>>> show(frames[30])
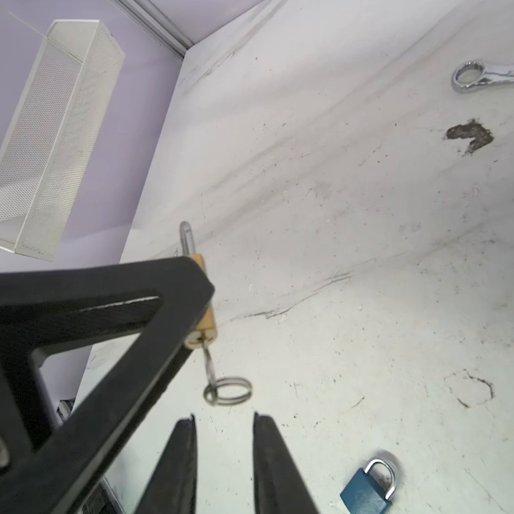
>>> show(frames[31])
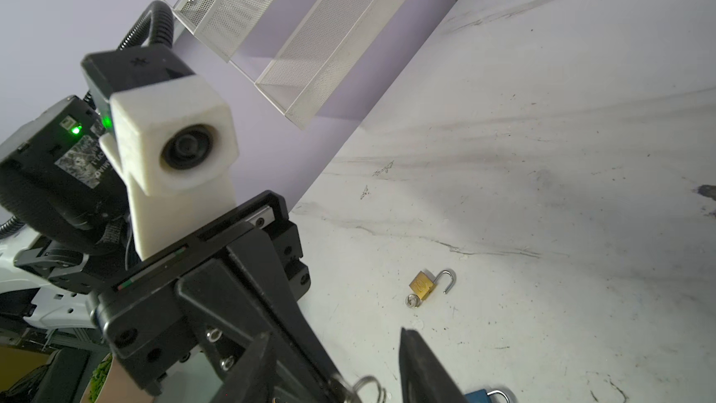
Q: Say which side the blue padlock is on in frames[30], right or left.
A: right
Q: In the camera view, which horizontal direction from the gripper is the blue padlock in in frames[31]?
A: right
